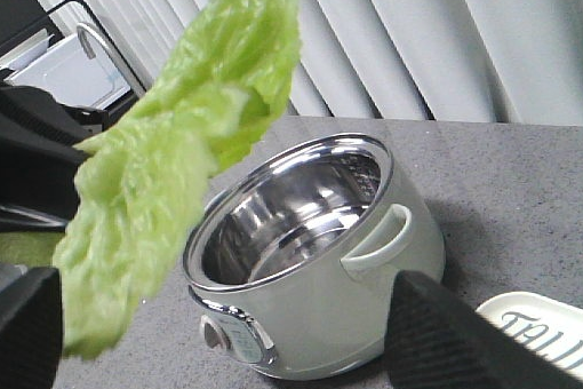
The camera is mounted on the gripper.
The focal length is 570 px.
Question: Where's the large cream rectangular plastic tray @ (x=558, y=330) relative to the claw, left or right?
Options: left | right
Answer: right

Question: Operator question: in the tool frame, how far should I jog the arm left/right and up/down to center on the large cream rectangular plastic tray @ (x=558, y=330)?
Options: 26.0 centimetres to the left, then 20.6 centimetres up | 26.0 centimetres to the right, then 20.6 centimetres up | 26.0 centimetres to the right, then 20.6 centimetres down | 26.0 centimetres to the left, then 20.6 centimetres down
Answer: 26.0 centimetres to the right, then 20.6 centimetres down

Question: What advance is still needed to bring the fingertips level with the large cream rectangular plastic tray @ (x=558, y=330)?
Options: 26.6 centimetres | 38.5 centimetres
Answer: 26.6 centimetres

